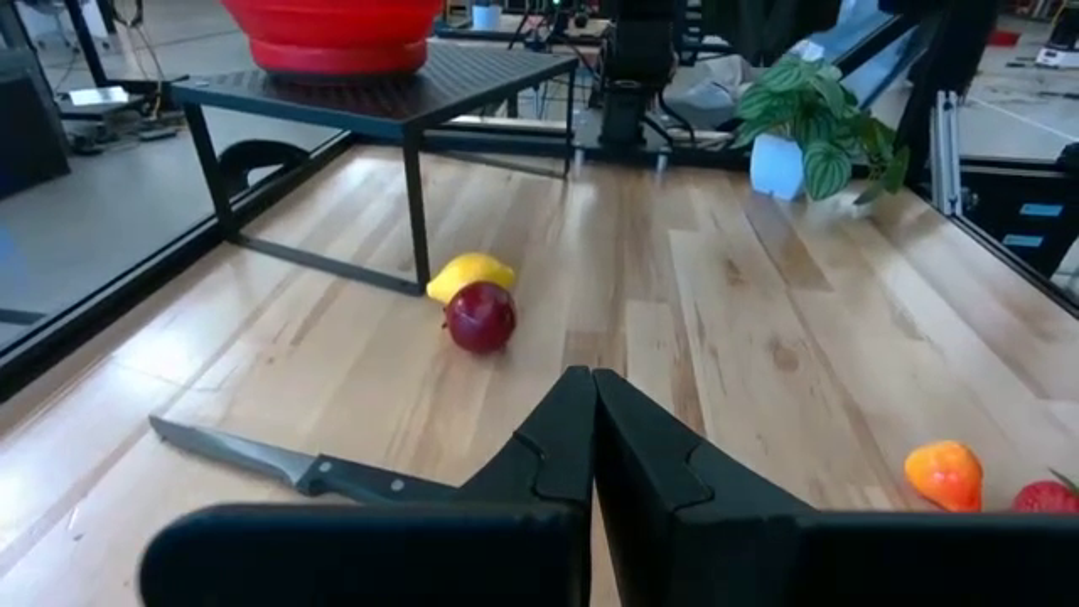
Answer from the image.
**Question:** Which of the red fruit at (481, 312) or the strawberry at (1047, 496) would come nearer the other if slid leftward in the camera's view? Return JSON.
**Answer:** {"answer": "the strawberry"}

**Question:** Measuring in pixels up from the bottom edge of the photo, is the strawberry at (1047, 496) at a greater height than the red fruit at (481, 312)? Return JSON.
**Answer:** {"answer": "no"}

**Question:** From the camera's view, to catch the yellow fruit at (474, 267) before it topples sideways into the strawberry at (1047, 496), put the support on its left or right side? Return JSON.
**Answer:** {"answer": "right"}

**Question:** To crop the red fruit at (481, 312) out of the photo while keeping the strawberry at (1047, 496), which edge should you trim from: bottom or top? Return JSON.
**Answer:** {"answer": "top"}

